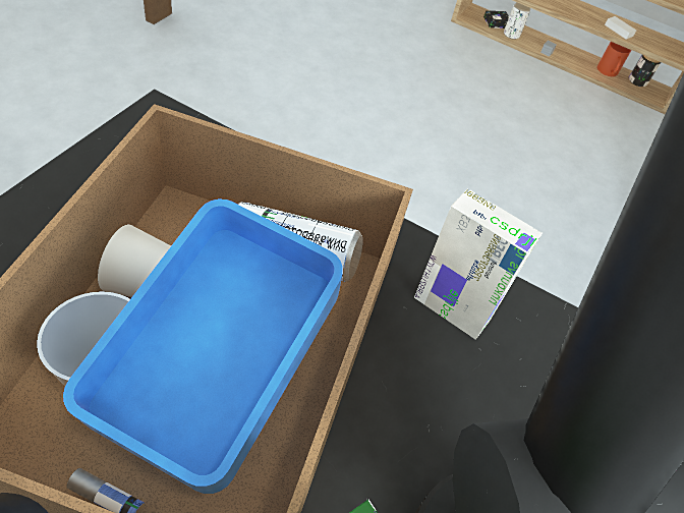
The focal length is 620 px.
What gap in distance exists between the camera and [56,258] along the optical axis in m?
0.58

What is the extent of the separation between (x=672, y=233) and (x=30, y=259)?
0.50 m

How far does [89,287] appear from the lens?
0.66m

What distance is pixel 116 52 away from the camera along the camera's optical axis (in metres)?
2.01

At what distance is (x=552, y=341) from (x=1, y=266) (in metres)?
0.61

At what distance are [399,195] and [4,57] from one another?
5.815ft

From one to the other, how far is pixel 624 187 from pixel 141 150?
169.4 centimetres

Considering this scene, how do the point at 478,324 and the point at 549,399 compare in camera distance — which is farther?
the point at 478,324

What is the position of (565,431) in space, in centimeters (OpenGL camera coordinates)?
(12.2, -9.6, -33.7)

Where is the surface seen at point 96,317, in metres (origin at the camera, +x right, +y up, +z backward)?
(-0.228, -0.056, -0.572)

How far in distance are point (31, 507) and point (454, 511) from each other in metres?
0.34

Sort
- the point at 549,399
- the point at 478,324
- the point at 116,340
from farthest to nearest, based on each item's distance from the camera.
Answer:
the point at 478,324, the point at 116,340, the point at 549,399

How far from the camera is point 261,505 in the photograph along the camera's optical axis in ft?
1.79

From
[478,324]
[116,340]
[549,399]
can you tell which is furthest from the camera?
[478,324]

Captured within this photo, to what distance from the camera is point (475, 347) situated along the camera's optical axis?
682 mm

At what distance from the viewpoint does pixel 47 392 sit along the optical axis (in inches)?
22.88

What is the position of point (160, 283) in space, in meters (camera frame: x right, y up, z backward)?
(-0.151, -0.022, -0.513)

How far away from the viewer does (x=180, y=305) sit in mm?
537

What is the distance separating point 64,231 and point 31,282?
0.184 feet

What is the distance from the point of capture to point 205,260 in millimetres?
559

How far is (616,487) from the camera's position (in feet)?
1.09

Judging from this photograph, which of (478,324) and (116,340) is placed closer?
(116,340)
